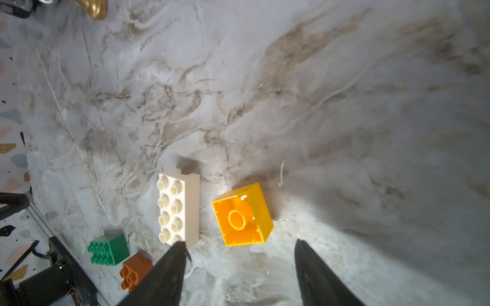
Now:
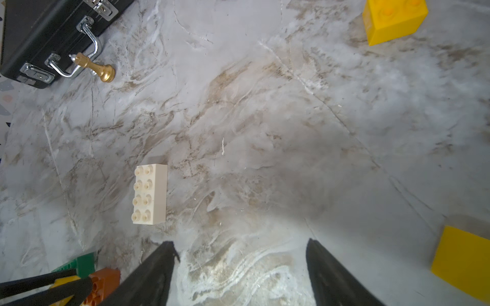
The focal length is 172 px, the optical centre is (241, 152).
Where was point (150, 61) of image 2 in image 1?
out of view
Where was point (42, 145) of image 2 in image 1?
[49, 99]
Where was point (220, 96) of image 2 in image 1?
[286, 82]
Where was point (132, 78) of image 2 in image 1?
[131, 16]
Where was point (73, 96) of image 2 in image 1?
[62, 35]
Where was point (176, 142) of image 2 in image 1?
[207, 143]
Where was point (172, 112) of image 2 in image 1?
[198, 92]
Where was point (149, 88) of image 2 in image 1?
[160, 40]
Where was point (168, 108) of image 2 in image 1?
[192, 84]
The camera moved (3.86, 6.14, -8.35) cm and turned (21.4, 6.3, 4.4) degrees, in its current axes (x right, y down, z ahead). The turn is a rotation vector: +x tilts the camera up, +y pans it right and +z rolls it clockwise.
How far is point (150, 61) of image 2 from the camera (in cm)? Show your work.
In image 1: out of view, so can't triangulate
Estimated depth ≈ 26.2 cm
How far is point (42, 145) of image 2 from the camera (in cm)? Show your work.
In image 1: (49, 99)
Lens distortion: small
Corrected for the turn = (49, 99) rotated by (-21.4, -6.3, -4.4) degrees = (6, 179)
Disparity in x = 6 - 42 = -36 px
Pixels from centre = 6 - 241 = -235 px
Depth = (focal length × move right - pixels from centre × move ahead) / disparity = (172 × 3.86 - (-235) × (-8.35)) / (-36) = (663.92 - 1962.25) / (-36) = -1298.33 / (-36) = 36.1 cm
